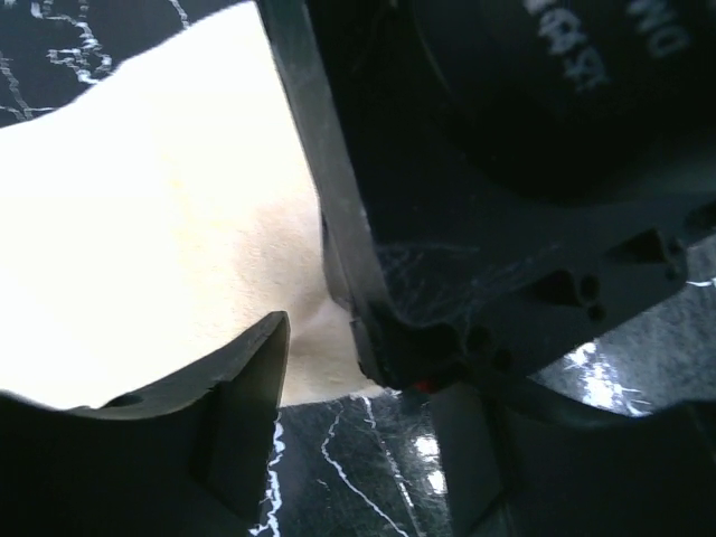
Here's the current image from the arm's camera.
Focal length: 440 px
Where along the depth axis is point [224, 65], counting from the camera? Point [224, 65] sits about 15.5 cm away.
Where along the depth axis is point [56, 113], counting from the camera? Point [56, 113] sits about 18.4 cm away.
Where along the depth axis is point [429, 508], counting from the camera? Point [429, 508] sits about 16.5 cm away.
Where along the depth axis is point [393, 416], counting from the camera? Point [393, 416] sits about 16.5 cm away.
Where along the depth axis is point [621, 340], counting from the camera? Point [621, 340] sits about 13.9 cm away.
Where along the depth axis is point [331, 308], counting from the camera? Point [331, 308] sits about 14.8 cm away.
